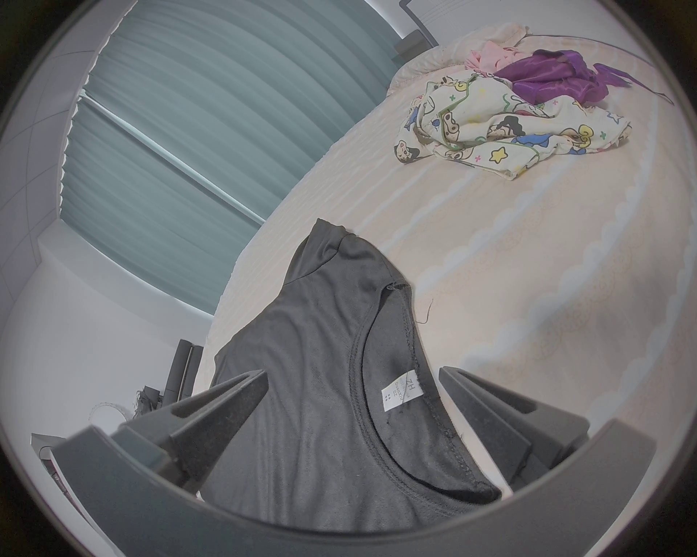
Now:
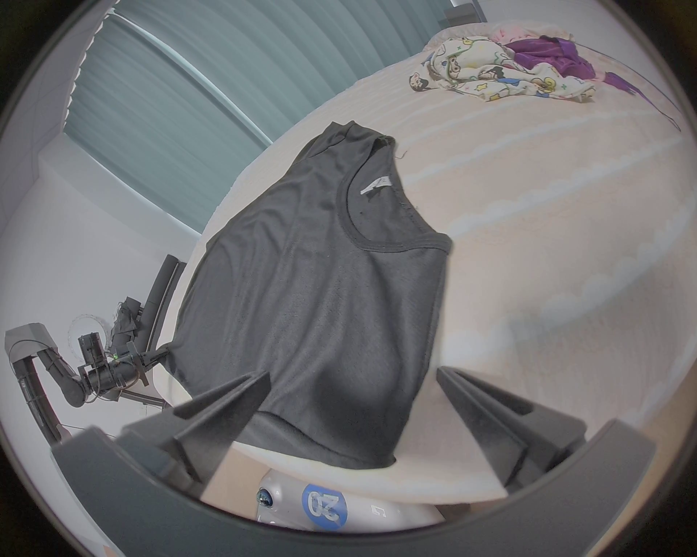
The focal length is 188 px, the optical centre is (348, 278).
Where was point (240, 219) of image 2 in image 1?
[243, 342]
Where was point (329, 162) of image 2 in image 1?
[327, 298]
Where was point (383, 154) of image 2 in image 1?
[397, 309]
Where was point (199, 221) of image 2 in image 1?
[207, 302]
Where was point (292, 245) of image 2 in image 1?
[310, 438]
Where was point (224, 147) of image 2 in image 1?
[219, 230]
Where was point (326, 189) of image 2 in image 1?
[334, 361]
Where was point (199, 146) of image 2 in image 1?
[195, 232]
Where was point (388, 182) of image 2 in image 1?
[416, 382]
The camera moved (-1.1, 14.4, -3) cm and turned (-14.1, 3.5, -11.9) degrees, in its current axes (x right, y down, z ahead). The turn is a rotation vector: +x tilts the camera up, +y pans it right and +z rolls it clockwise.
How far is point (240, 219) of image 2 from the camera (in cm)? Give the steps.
Match in image 1: (243, 342)
Lens distortion: too large to triangulate
Depth by eye ≈ 42.1 cm
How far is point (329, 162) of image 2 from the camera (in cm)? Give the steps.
Match in image 1: (327, 298)
Lens distortion: too large to triangulate
Depth by eye ≈ 27.1 cm
